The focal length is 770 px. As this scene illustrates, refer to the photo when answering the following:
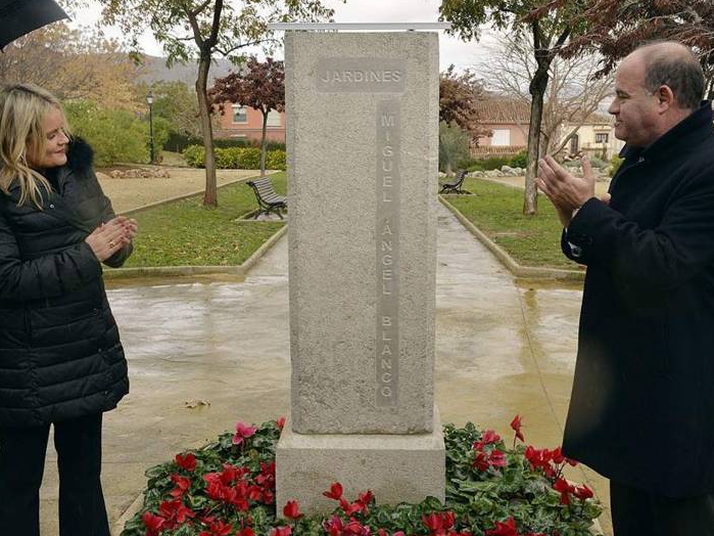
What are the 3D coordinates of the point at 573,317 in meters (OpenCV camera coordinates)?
(2.25, 0.52, 8.06)

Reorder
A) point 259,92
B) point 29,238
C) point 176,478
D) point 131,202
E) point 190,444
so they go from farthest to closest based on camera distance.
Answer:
point 259,92, point 131,202, point 190,444, point 176,478, point 29,238

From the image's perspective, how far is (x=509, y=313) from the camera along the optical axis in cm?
825

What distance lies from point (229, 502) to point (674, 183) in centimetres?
215

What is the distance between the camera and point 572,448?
2.67m

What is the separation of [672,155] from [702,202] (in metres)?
0.23

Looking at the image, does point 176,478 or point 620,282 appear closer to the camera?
point 620,282

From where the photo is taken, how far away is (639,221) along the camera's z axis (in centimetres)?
239

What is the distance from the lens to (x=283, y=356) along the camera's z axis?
654 centimetres

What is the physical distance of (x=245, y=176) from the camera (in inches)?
1460

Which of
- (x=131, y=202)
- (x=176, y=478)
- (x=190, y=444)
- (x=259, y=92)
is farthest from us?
(x=259, y=92)

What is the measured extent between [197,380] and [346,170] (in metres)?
3.42

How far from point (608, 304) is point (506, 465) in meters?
1.32

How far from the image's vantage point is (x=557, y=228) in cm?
1574

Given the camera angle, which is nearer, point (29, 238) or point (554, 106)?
point (29, 238)

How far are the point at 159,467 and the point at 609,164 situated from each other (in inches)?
1837

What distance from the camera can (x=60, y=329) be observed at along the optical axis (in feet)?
9.07

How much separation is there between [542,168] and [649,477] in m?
1.02

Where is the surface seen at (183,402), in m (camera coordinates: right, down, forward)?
(-1.20, 0.93, 5.36)

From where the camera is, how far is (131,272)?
33.9 ft

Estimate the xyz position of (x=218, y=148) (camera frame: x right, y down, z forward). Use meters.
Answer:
(-8.75, -7.49, 48.81)

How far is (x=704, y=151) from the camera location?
2.25 m

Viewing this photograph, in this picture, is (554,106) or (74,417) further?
(554,106)
